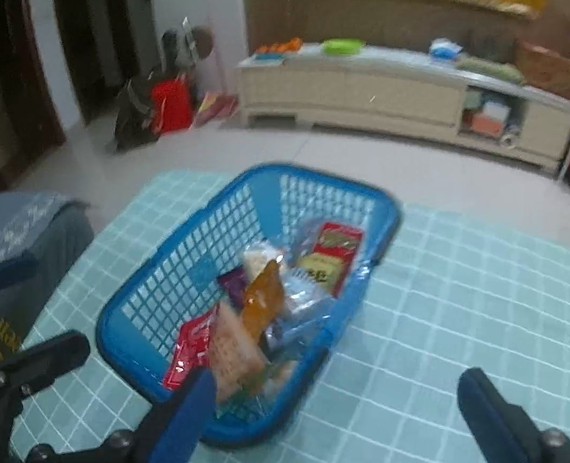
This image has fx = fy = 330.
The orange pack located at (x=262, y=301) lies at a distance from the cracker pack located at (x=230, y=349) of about 50 millimetres.
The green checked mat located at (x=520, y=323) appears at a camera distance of 304 millimetres.
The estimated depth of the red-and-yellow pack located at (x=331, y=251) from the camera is 332 millimetres.
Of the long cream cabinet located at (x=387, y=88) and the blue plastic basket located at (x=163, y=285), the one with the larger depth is the long cream cabinet.
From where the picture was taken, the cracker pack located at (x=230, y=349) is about 260 millimetres away.
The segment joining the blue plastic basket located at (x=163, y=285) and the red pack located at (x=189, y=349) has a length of 63 millimetres.
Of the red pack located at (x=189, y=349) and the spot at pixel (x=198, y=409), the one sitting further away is the red pack located at (x=189, y=349).
